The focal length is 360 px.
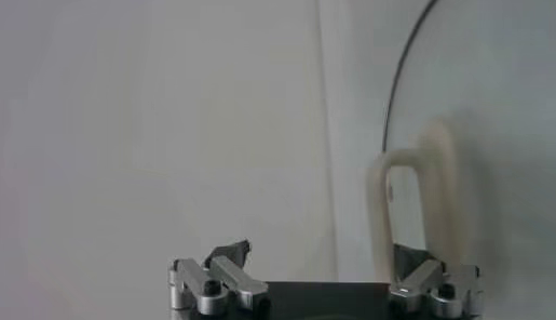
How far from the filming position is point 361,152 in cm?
40.7

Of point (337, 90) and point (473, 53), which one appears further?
point (337, 90)

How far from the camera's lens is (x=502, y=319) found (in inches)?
7.77

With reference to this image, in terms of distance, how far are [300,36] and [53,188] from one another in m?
0.44

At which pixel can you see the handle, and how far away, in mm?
(404, 195), 305 mm

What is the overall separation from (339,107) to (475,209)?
283mm

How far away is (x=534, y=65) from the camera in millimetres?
160

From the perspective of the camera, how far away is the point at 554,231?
6.23 inches

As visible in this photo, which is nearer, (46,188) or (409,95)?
(409,95)

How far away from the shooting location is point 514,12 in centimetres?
16.8

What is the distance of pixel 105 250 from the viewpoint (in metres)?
0.56

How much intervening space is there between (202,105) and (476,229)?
1.464ft

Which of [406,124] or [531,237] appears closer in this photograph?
[531,237]

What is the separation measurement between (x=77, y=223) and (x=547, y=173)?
59.8 cm

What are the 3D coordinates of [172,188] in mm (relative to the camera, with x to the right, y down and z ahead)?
(-163, 44, 566)

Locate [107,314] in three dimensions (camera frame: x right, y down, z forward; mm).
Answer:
(-262, 237, 566)

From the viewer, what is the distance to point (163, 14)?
1.835 ft

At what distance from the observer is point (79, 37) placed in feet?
1.82
